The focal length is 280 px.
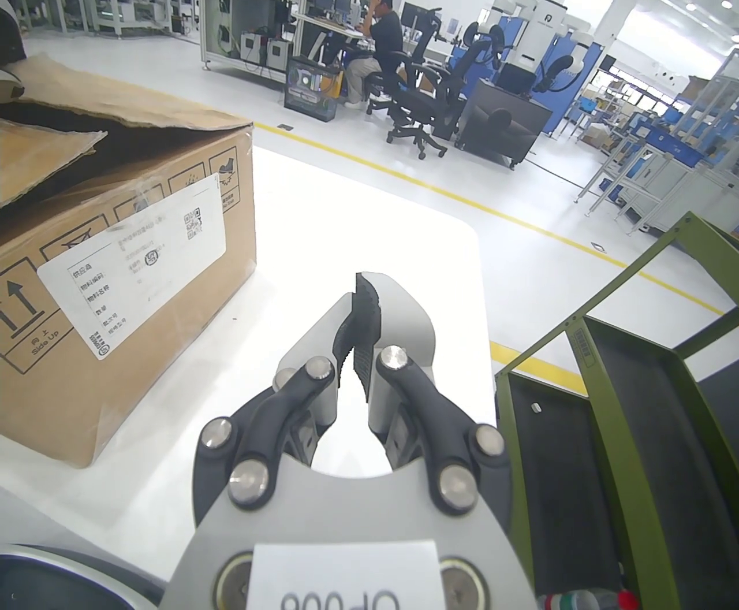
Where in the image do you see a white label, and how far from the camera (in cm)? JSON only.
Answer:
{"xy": [133, 254], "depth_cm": 16.0}

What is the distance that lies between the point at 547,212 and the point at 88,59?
4.79 metres

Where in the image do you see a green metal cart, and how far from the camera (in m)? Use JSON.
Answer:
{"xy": [613, 398], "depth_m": 0.537}

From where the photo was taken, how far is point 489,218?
2084mm

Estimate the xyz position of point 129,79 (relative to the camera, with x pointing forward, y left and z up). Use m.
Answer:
(2.347, 2.050, 1.969)

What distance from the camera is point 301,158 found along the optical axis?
199.3cm

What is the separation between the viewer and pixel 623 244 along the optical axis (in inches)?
96.43

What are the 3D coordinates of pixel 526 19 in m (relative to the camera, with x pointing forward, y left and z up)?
(2.429, -1.667, 2.699)

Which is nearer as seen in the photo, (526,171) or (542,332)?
(542,332)

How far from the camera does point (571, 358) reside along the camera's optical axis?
1.32 m

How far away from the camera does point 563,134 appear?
4.94m

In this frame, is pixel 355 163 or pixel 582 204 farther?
pixel 582 204

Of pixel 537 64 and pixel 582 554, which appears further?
pixel 537 64

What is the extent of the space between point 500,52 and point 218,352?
369.9cm

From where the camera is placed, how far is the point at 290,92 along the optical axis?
255.4 cm

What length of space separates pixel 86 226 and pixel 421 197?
2.11 metres

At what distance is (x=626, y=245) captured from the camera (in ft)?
8.04

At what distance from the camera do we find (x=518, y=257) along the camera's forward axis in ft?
5.94

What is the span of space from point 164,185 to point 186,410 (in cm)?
17.2
